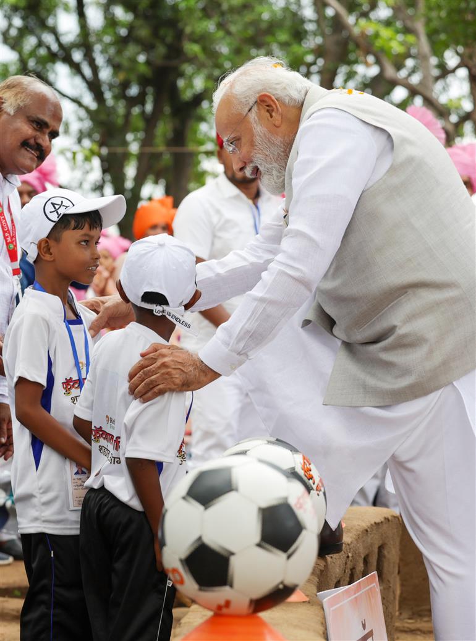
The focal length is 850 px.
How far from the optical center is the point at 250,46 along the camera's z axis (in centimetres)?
1502

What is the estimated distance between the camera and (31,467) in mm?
3016

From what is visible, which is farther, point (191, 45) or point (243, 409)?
point (191, 45)

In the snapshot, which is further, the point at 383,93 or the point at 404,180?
the point at 383,93

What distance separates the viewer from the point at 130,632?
2.69m

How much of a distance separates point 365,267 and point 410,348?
322 millimetres

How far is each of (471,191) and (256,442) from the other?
429 centimetres

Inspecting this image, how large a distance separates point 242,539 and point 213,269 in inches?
72.6

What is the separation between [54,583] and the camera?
295 cm

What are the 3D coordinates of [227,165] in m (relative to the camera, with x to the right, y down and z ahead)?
(-0.06, -0.97, 5.31)

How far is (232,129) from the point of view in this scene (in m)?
3.21

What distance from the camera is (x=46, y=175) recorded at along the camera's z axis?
5.88 metres

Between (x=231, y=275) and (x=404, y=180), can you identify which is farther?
(x=231, y=275)

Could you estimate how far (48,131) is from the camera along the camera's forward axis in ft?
12.4

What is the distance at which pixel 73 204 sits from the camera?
322cm

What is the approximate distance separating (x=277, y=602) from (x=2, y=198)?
7.84 feet

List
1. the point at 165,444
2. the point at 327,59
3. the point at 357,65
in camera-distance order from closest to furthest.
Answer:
the point at 165,444 → the point at 327,59 → the point at 357,65

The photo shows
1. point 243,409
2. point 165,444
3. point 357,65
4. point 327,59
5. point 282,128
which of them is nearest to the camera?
point 165,444

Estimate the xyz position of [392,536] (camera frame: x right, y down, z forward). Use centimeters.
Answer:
(81, 114, 444)

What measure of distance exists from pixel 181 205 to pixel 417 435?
9.63 feet

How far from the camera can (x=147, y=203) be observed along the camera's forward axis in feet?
27.7

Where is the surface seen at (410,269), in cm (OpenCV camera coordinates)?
(58, -17, 287)

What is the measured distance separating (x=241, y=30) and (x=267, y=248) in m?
12.0
